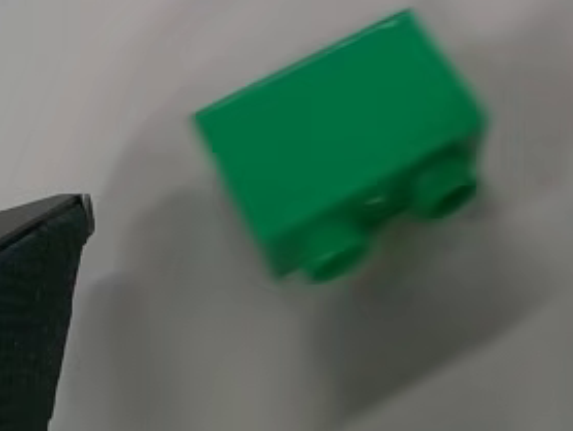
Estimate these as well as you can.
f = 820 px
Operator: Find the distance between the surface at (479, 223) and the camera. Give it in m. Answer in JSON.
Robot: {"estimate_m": 0.11}
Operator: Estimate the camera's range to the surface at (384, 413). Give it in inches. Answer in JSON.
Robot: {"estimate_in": 4}
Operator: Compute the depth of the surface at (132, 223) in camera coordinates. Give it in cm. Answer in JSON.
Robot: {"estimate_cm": 12}
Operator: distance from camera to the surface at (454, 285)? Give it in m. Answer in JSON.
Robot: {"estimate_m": 0.11}
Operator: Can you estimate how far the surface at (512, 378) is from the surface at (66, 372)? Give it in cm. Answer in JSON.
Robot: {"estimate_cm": 6}
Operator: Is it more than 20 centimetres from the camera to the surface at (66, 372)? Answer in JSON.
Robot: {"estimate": false}
